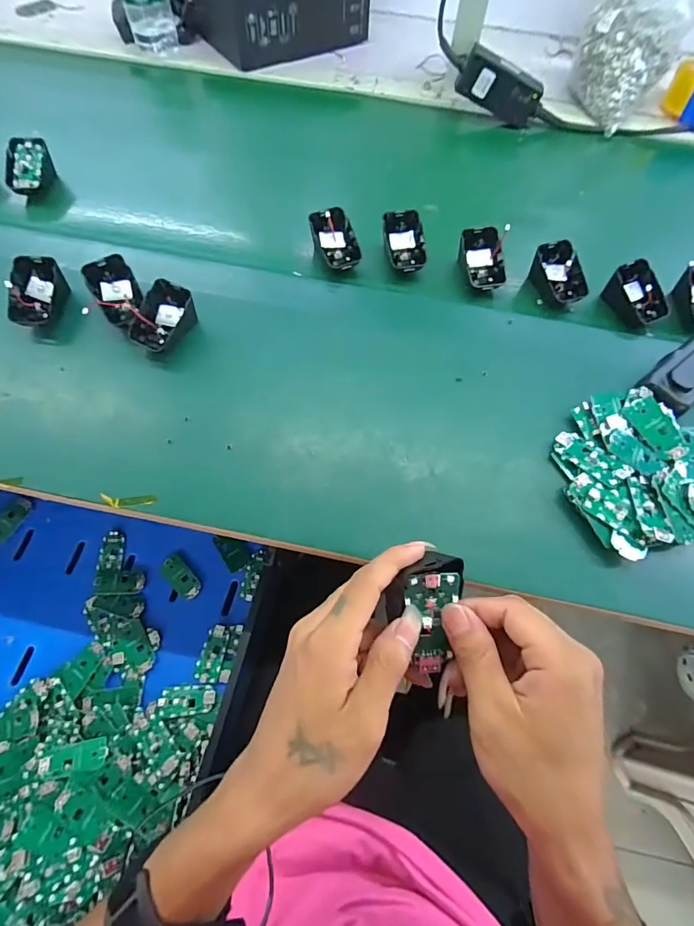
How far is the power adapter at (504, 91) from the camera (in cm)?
61.5
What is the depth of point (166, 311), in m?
0.418
